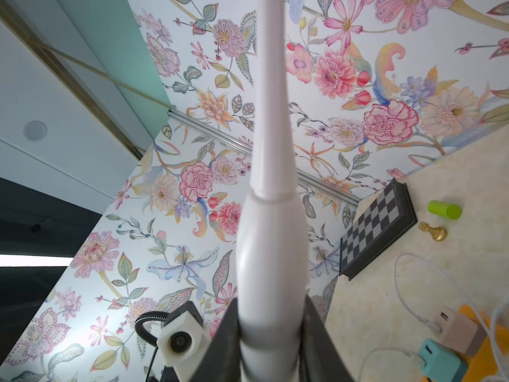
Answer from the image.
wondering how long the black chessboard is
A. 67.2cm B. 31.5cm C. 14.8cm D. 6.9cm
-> B. 31.5cm
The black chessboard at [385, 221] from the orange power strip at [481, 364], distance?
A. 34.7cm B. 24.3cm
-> A. 34.7cm
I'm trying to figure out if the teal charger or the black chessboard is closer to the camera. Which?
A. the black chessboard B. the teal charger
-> B. the teal charger
